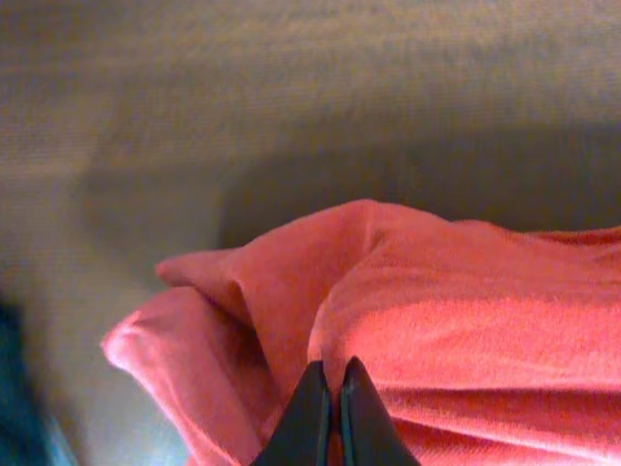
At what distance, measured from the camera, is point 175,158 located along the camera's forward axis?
0.227 meters

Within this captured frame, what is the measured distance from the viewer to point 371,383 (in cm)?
8.0

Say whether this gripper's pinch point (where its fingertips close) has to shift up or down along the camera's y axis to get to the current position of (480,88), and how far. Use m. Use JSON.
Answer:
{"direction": "up", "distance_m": 0.104}

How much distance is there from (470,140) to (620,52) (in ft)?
0.259

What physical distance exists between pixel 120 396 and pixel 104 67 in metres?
0.181

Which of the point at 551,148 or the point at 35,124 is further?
the point at 35,124

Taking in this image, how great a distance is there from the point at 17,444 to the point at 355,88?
0.849 ft

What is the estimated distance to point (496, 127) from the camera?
197 mm

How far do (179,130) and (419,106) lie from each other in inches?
4.91

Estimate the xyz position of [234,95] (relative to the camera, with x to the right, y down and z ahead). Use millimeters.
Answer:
(-38, -71, 219)

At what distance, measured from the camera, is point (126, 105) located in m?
0.230

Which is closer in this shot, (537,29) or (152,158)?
(537,29)

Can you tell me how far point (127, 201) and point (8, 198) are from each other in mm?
72

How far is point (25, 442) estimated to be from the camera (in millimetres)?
236

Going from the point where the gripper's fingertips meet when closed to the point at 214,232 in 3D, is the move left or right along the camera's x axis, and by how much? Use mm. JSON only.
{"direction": "left", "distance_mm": 56}

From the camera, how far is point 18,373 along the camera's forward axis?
0.239 meters

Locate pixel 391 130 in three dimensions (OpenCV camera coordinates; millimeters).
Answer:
(40, -51, 206)

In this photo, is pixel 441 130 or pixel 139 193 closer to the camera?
pixel 441 130

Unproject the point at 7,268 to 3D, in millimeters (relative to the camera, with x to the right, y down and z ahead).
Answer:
(-172, 20, 250)

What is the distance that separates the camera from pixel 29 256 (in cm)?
24.7

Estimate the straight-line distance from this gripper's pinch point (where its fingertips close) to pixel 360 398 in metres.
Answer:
0.022

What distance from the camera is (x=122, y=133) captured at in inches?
9.12

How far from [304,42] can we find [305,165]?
0.061 meters

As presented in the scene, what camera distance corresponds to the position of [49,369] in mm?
250

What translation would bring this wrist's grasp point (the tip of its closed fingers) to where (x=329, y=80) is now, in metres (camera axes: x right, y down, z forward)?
(0.004, -0.110, 0.115)
